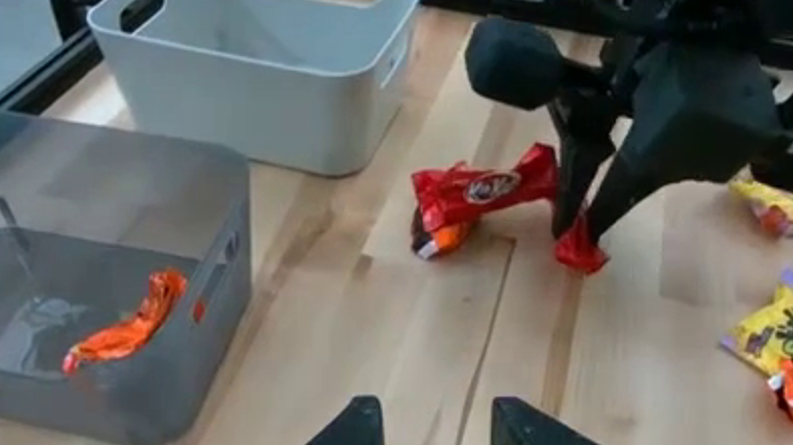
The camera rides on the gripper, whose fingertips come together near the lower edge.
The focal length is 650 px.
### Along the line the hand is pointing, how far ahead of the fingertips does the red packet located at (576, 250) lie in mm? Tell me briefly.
Estimated 270 mm.

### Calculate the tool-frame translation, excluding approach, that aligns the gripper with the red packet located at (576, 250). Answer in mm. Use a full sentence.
The gripper should go 102 mm to the right and 41 mm down.

